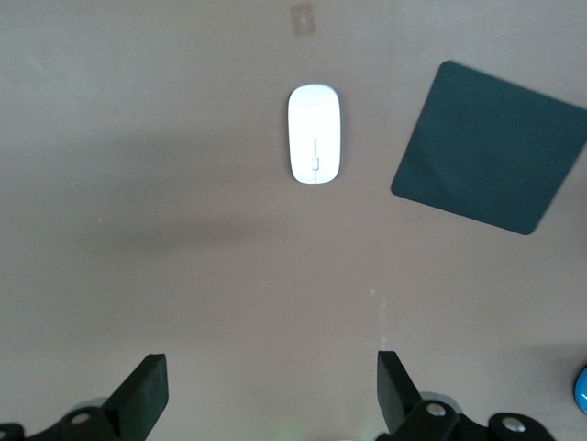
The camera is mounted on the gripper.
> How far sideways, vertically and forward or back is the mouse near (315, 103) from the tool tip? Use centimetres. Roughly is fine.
3 cm right / 18 cm up / 25 cm forward
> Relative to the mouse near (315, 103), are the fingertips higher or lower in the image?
lower
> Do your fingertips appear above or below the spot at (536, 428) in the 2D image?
above
